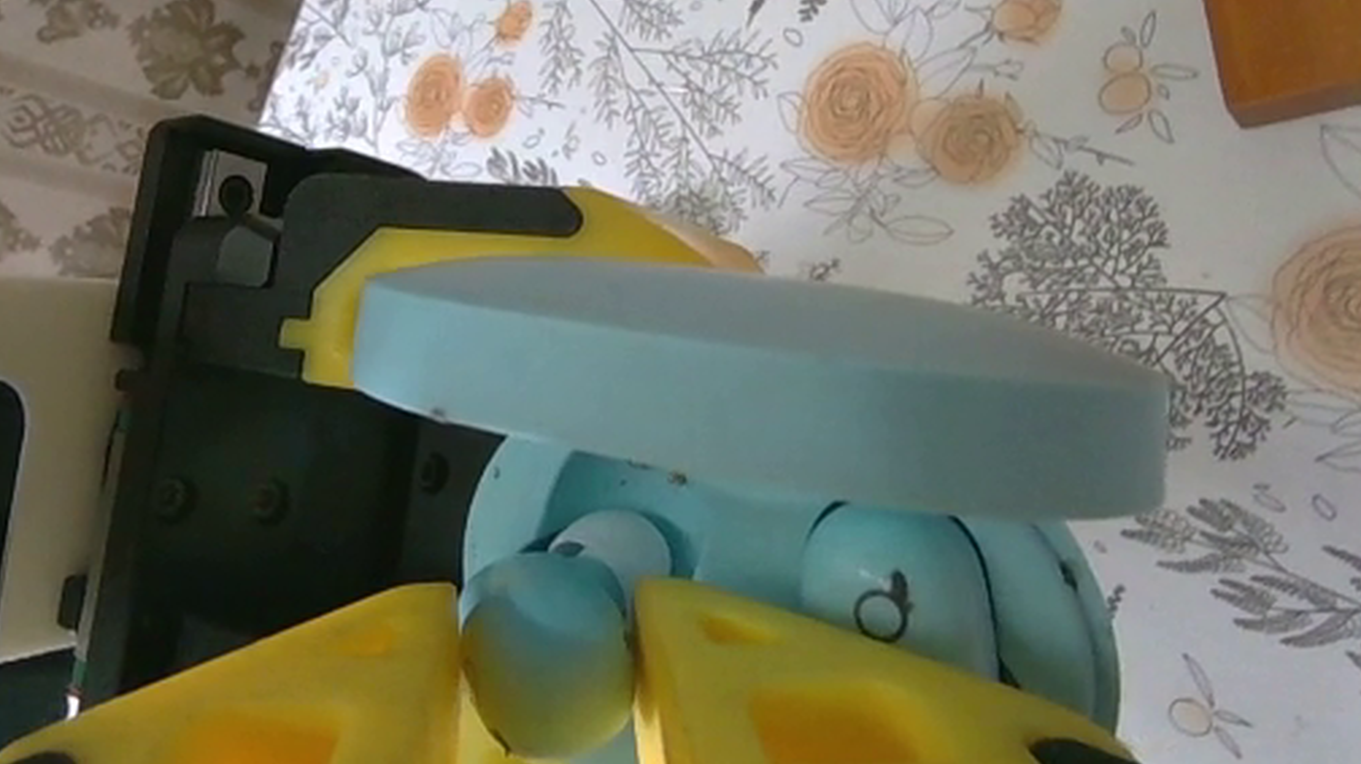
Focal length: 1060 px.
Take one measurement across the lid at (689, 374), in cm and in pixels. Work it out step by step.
Physical size ~ 6.2 cm
Endpoints: (358, 335), (1165, 432)
Size in the image = sqrt((1165 - 358)**2 + (432 - 335)**2) = 813 px
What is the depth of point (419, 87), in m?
0.504
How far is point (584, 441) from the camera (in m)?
0.074
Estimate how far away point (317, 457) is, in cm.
14.8
